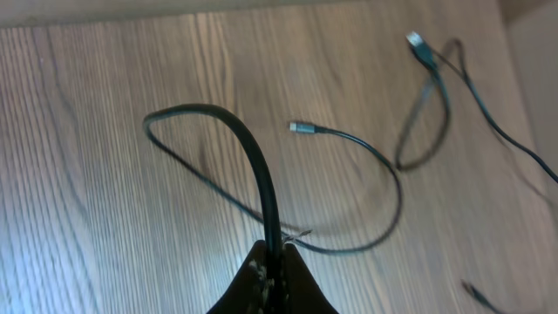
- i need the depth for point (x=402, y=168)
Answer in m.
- 0.339 m.
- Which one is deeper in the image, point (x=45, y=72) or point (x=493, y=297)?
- Point (x=493, y=297).
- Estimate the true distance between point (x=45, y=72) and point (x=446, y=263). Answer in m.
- 0.484 m.
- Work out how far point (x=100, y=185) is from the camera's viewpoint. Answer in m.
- 0.276 m.
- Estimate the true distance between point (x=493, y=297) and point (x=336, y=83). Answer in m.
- 0.324 m.
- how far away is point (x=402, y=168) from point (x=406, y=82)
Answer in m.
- 0.109 m.
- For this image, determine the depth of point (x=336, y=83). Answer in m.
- 0.335 m.
